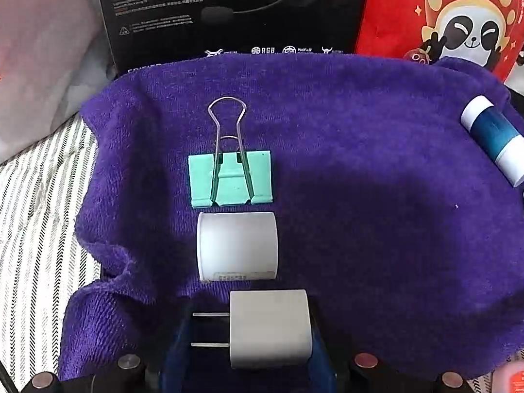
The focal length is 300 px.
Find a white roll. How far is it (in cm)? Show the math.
Position in the image: (238, 246)
Edges: (196, 247), (278, 246)
Apparent size = sqrt((278 - 196)**2 + (247 - 246)**2) = 82 px
Actual size ~ 3.1 cm
Distance from the camera = focal length * actual size / apparent size = 300 * 3.1 / 82 = 11.3 cm
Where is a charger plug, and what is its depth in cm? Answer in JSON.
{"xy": [269, 330], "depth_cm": 9.4}
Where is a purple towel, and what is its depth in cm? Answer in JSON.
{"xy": [373, 193], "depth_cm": 15.8}
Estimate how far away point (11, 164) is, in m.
0.18
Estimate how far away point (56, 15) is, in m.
0.13
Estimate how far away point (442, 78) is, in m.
0.19
